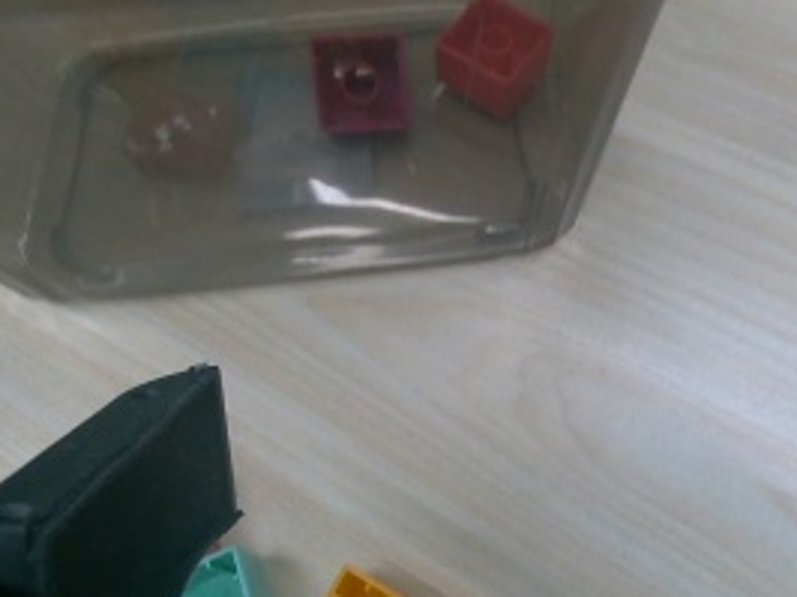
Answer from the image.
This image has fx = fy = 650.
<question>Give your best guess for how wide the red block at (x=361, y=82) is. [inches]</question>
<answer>around 1.3 in</answer>
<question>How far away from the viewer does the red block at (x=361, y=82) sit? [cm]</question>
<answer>around 23.6 cm</answer>
